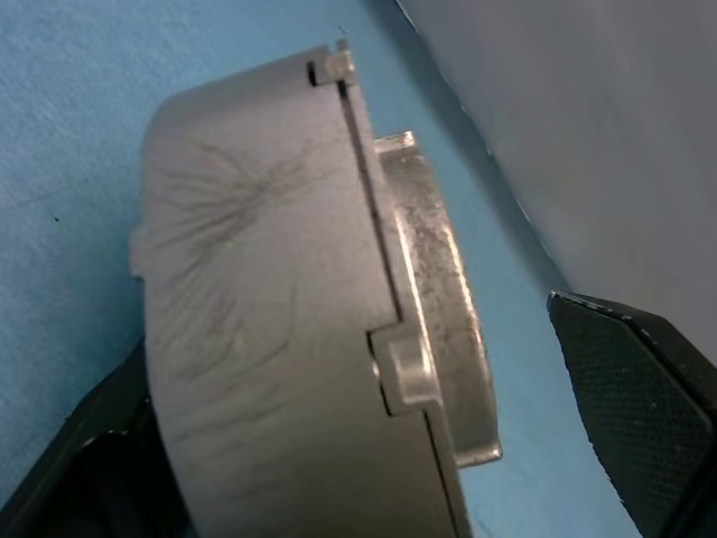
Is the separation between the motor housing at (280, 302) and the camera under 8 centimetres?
yes
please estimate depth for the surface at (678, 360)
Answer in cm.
~6.6 centimetres
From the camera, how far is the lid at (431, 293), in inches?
~2.5 inches
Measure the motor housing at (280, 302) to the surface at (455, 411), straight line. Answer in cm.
~3.0 centimetres
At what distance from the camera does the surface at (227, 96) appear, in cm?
~6.7 centimetres
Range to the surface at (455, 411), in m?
~0.064 metres
